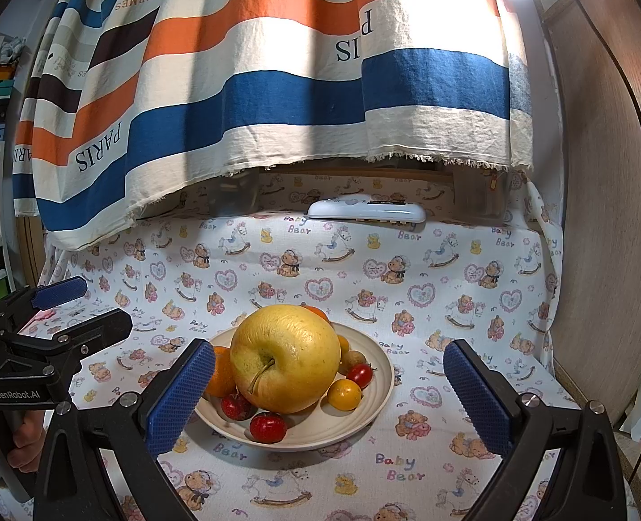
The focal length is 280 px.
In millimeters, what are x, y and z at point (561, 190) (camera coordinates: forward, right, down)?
(259, 328, -97)

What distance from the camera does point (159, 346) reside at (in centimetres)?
30.0

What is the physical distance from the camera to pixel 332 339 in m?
0.20

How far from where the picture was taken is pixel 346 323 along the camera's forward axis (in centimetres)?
35.3

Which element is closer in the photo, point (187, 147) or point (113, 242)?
point (187, 147)

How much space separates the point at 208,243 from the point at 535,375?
0.47 m

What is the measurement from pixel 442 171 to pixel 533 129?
0.587 feet

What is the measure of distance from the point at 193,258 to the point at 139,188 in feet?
0.45

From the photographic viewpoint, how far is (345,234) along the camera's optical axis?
0.33 metres

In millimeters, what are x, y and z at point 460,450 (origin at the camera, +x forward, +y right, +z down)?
(161, 111, 154)

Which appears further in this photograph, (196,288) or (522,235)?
(196,288)

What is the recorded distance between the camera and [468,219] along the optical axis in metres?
0.31

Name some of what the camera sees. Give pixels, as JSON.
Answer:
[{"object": "plate", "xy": [375, 402]}]

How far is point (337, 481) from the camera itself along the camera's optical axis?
5.71 inches

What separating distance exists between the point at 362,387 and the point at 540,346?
0.27 metres

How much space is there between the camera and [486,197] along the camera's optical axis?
298 mm

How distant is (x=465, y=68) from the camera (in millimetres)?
194

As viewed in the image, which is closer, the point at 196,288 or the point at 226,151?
the point at 226,151
